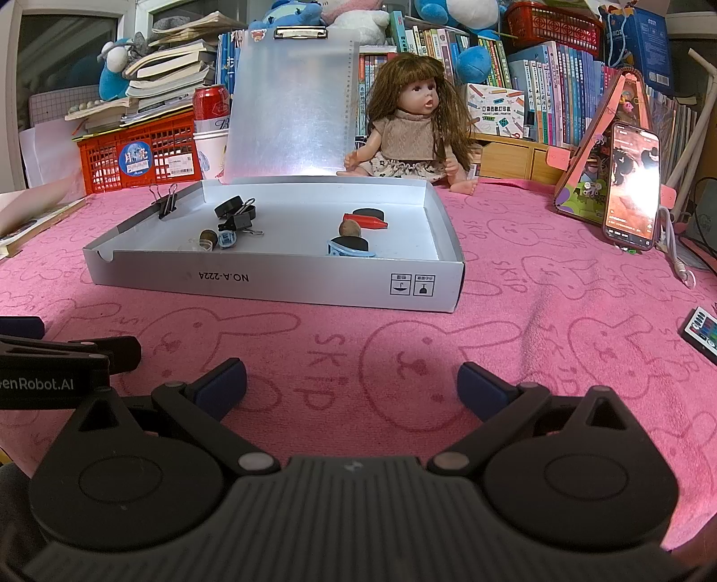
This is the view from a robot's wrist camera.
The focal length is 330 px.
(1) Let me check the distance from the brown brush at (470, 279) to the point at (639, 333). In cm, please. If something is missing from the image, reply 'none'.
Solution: none
(2) What's the as-the-crow-flies distance from the upright clipboard at (291, 103) to the point at (129, 102), in cm? If something is missing from the image, reply 'none'.
Solution: I'd say 34.9 centimetres.
(3) Find the depth of the shallow silver box at (278, 286). In cm, please. If something is missing from the image, reply 'none'.
Solution: Somewhere near 21.0 centimetres.
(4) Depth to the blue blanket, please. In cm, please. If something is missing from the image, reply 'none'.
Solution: none
